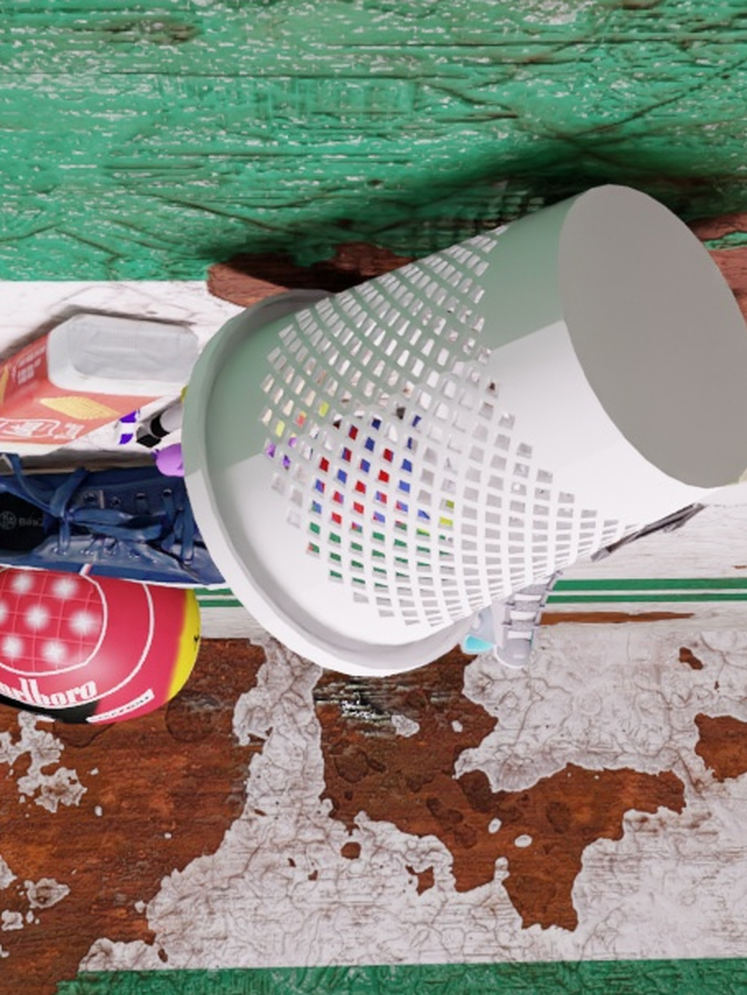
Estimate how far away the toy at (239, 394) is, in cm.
88.9
